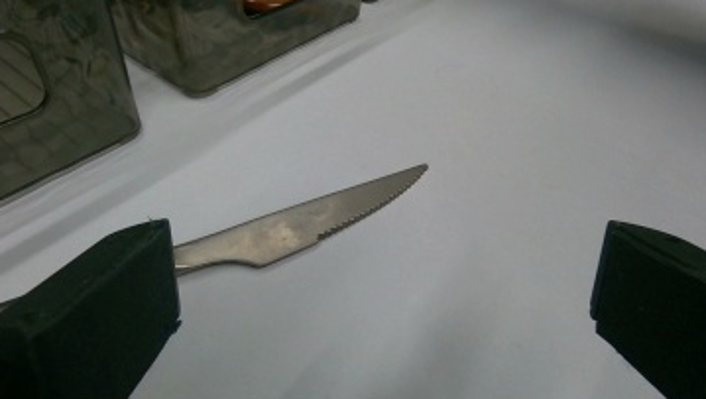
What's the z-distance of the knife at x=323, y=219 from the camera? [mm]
It's about 185 mm away.

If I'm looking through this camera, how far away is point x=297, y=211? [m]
The camera is 0.186 m from point x=297, y=211.

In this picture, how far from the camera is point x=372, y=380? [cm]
It's 14.3 cm away.

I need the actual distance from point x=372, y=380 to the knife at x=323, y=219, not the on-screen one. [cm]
They're about 7.0 cm apart.

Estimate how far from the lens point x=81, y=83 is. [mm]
It's 167 mm away.

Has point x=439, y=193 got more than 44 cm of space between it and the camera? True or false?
False

